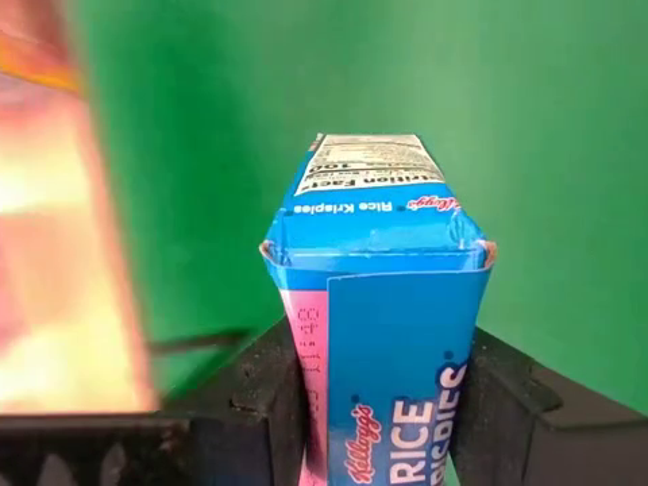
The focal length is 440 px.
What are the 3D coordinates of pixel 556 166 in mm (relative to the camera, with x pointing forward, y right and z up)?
(303, 163, 54)

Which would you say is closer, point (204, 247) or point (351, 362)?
point (351, 362)

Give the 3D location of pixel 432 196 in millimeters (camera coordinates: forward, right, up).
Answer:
(76, 19, 8)

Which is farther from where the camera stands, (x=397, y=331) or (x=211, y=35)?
(x=211, y=35)

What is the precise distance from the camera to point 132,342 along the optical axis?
1.245 feet

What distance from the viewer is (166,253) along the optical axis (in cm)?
36.4

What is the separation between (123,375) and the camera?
38.5 cm

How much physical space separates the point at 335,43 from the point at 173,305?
0.805ft

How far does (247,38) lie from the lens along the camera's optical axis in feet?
1.10

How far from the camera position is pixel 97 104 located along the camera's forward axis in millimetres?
362

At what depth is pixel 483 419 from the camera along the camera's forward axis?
7.3cm

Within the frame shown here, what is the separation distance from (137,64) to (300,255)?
0.35 metres

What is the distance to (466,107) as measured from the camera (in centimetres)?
31.0

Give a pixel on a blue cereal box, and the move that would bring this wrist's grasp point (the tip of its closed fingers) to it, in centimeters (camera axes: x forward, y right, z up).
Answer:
(377, 324), offset (-3.9, -0.3, 0.7)

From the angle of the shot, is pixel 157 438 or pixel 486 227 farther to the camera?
pixel 486 227

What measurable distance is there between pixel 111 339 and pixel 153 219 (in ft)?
0.38

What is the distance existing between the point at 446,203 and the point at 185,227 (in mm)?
315

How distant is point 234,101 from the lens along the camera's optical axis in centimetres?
34.1
